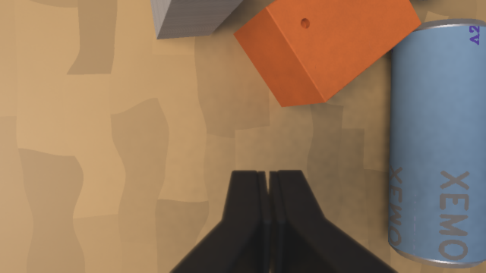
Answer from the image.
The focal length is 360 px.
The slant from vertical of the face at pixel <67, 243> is 90 deg.
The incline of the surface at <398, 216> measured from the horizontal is 85 deg.
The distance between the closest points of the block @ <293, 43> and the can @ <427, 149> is 8 millimeters.
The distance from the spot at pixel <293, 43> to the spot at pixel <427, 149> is 97 millimeters.
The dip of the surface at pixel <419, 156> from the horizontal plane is 66 deg.
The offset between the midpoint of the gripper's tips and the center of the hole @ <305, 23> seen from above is 78 millimeters.
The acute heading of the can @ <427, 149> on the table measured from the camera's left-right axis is 90 deg.
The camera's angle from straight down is 18 deg.
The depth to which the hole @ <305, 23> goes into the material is 4 millimeters.
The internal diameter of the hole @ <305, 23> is 5 millimeters.
